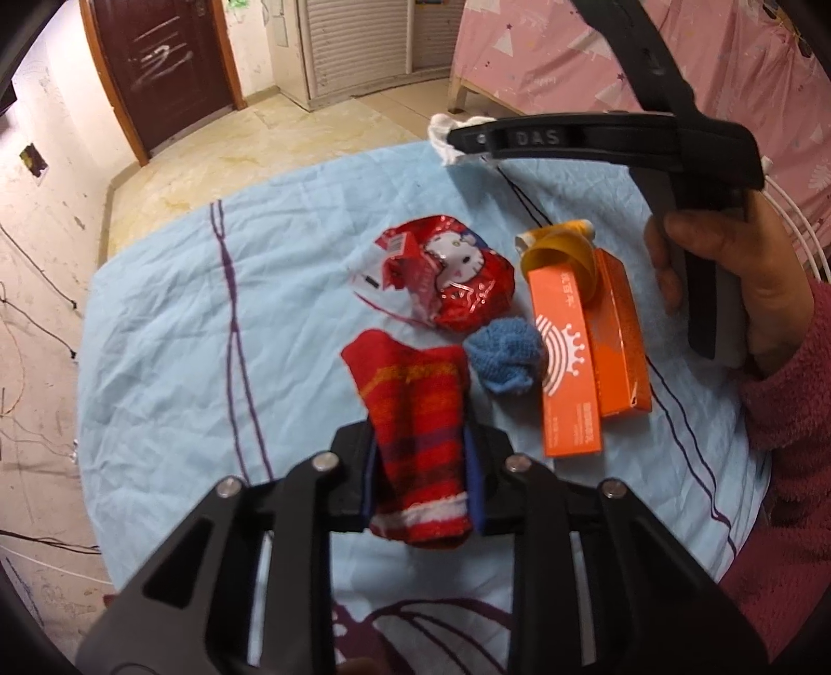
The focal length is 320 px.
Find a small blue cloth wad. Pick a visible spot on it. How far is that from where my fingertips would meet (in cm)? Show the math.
Where the fingertips would meet: at (420, 411), depth ≈ 13.1 cm
Small blue cloth wad: at (507, 359), depth ≈ 11.5 cm
Forward = object depth − fingertip depth = 11.5 − 13.1 = -1.6 cm
Right of the fingertips ≈ 3.2 cm
Down from the fingertips ≈ -2.3 cm
Straight-line distance = √(forward² + right² + down²) = √((-1.6)² + 3.2² + (-2.3)²) = 4.3 cm
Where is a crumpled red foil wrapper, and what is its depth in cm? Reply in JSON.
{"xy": [457, 275], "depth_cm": 14.2}
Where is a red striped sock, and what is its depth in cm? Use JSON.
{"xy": [416, 416], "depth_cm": 9.7}
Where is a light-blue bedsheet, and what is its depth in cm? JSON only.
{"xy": [172, 291], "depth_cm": 15.5}
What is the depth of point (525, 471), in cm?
7.3
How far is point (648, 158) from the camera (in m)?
0.077
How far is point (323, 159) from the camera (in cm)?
135.6
